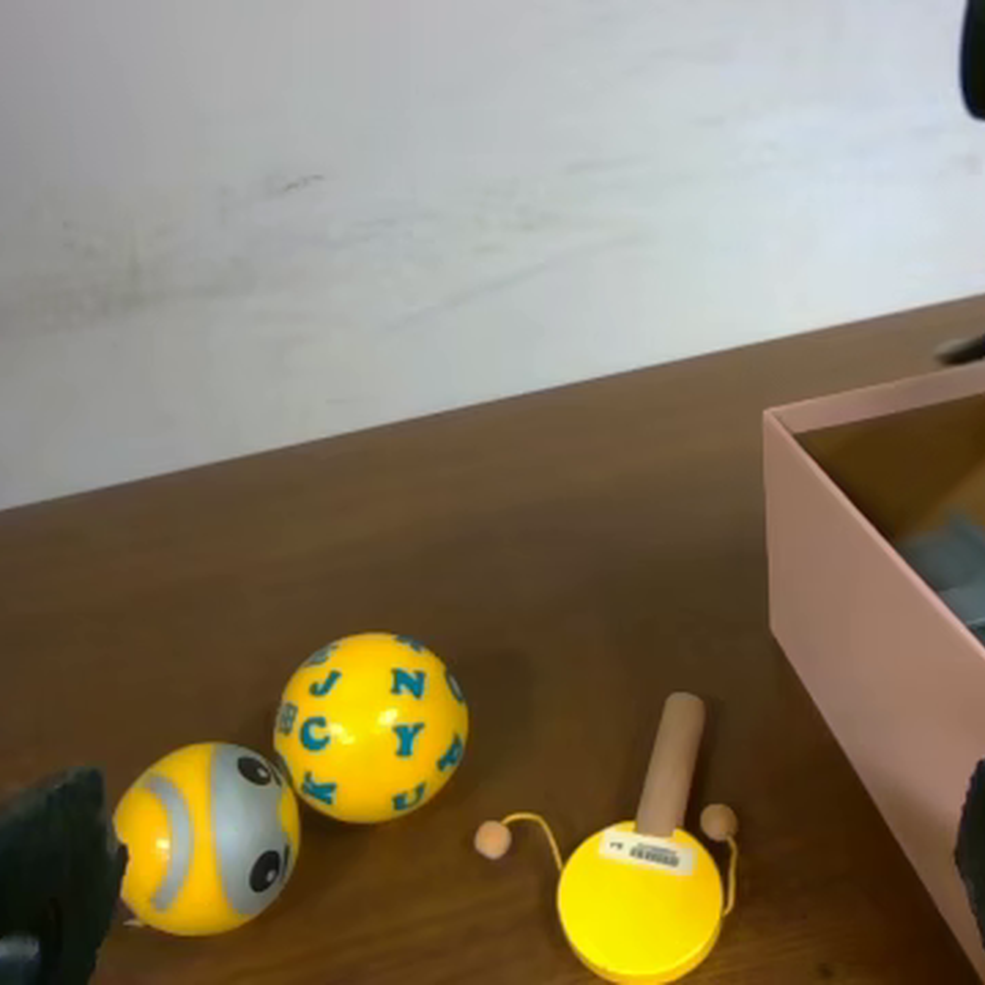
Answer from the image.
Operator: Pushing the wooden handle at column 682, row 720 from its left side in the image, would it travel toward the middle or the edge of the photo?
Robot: the edge
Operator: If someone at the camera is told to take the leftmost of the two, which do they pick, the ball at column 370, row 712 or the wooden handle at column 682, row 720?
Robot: the ball
